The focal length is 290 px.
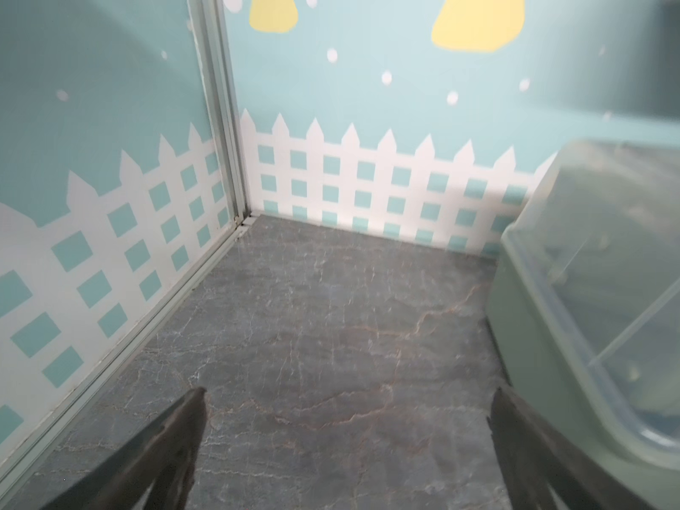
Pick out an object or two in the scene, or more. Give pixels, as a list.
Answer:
- clear lid (597,293)

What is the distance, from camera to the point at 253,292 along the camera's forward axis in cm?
38.2

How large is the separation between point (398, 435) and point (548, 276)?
185mm

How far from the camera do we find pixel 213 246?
18.96 inches

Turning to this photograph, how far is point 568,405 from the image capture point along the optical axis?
201 millimetres

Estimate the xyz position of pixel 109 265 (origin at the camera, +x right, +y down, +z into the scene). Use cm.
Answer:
(-26.0, 1.1, 32.9)

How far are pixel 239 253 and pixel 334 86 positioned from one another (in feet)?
0.90

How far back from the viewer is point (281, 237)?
47.7 cm

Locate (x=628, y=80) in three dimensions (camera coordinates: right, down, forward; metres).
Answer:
(0.361, -0.205, 0.340)

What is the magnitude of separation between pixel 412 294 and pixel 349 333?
0.363ft

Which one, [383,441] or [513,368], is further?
[513,368]

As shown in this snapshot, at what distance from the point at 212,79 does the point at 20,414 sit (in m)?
0.42

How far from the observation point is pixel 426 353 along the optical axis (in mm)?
325

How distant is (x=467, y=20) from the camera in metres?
0.34

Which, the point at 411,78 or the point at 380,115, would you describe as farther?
the point at 380,115

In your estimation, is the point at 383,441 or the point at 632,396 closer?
the point at 632,396

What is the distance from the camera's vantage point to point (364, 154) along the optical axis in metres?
0.46

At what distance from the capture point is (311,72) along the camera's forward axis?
41.3 cm
